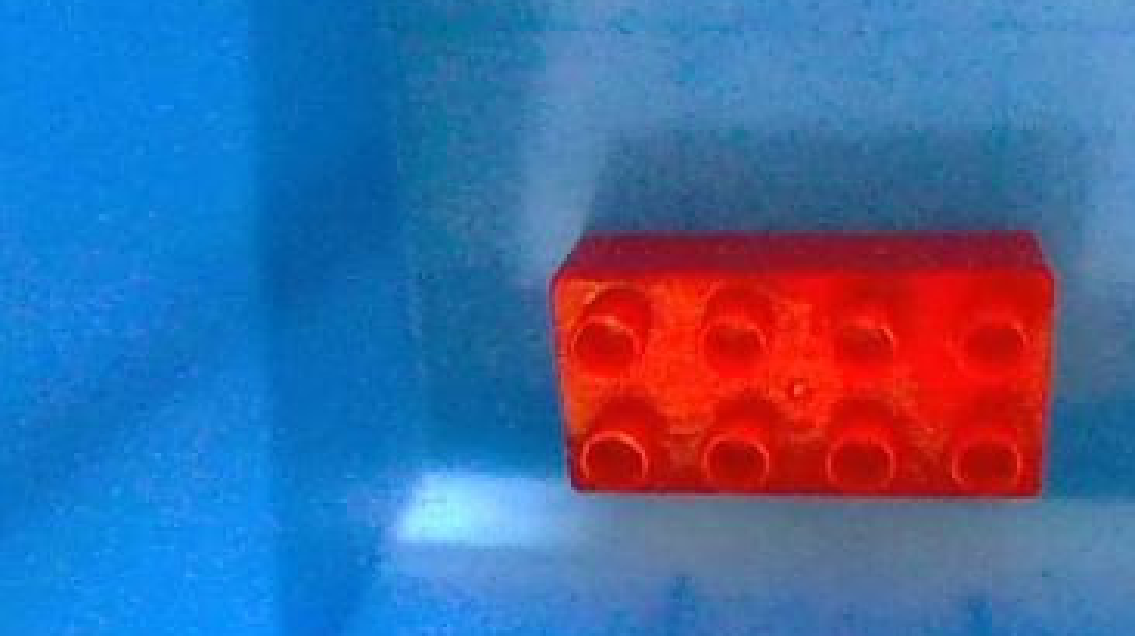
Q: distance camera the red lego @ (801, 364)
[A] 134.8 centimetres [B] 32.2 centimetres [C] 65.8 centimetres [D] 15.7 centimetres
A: [D] 15.7 centimetres
